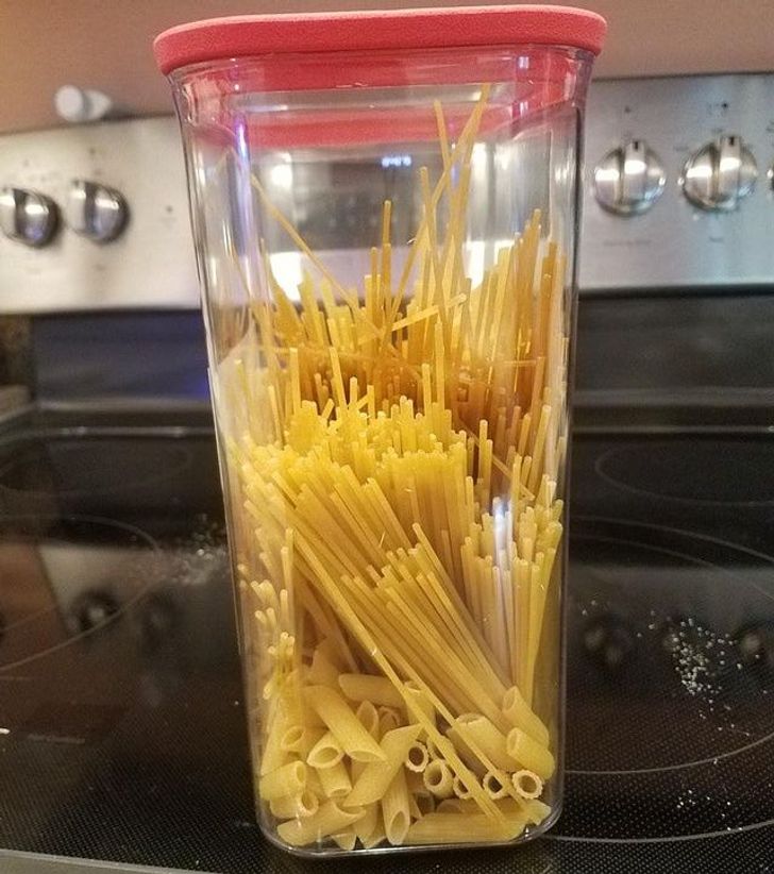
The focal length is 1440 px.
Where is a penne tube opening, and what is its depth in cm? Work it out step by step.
Pixel: (531, 754)
Edge pixels: (508, 733), (552, 773)
Size in pixels = sqrt((552 - 508)^2 + (773 - 733)^2) = 59 px
Real size: about 2.2 cm
Distance from the camera = focal length * real size / size in pixels = 1440 * 2.2 / 59 = 53.7 cm
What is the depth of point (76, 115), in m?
0.93
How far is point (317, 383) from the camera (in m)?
0.54
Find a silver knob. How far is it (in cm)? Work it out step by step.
Pixel: (629, 179)
Edge pixels: (609, 211), (649, 149)
Size in pixels = sqrt((649 - 609)^2 + (211 - 149)^2) = 74 px
Real size: about 4.4 cm
Distance from the camera = focal length * real size / size in pixels = 1440 * 4.4 / 74 = 85.6 cm
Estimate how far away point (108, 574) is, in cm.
79.8
